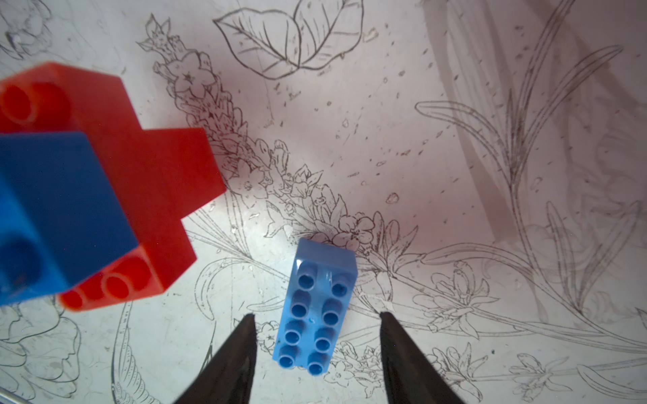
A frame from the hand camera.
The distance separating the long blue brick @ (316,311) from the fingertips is 0.02 meters.
